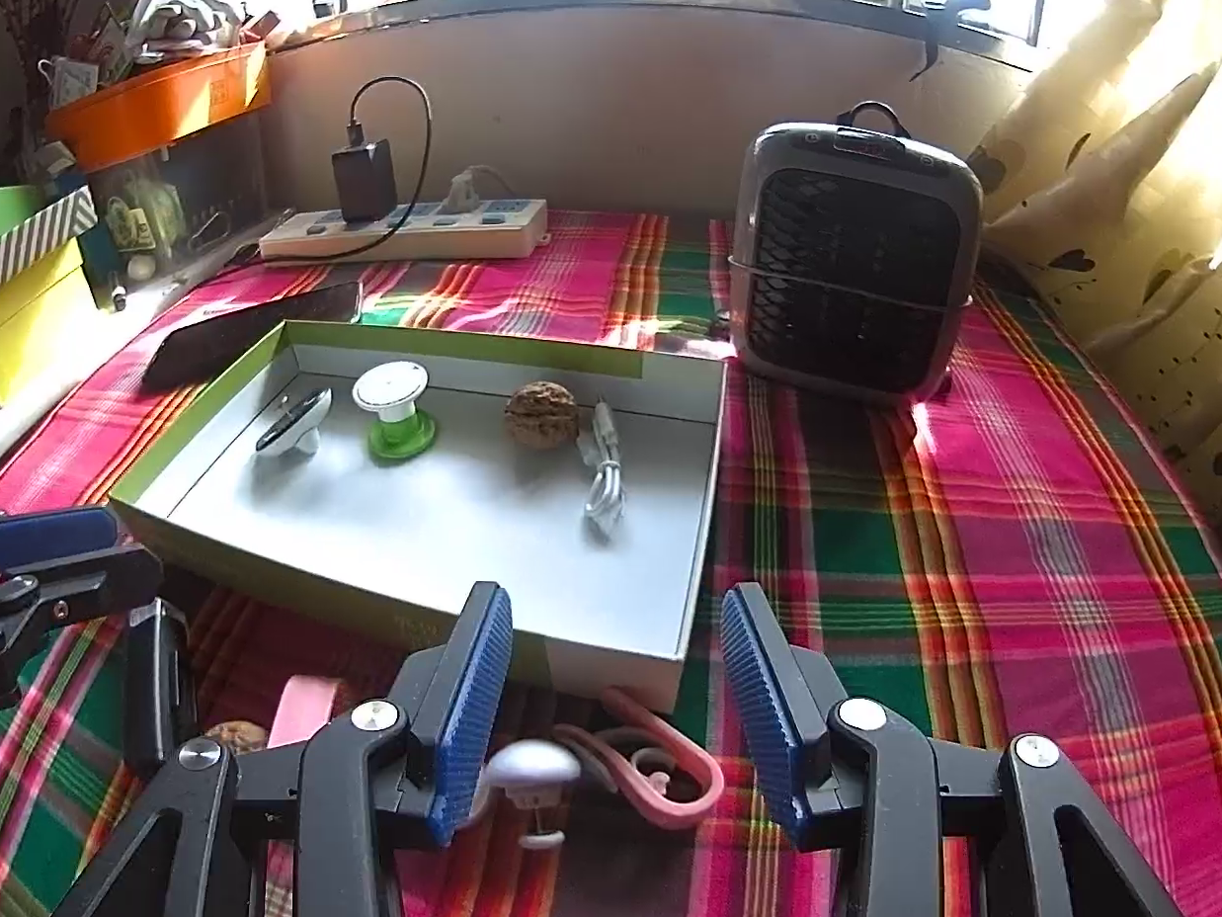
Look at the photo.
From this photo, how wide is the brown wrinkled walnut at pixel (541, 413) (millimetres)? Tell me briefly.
Probably around 31 mm.
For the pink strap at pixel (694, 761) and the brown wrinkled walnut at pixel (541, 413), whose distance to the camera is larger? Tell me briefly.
the brown wrinkled walnut
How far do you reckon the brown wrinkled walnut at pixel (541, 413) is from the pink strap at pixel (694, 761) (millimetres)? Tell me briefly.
roughly 154 mm
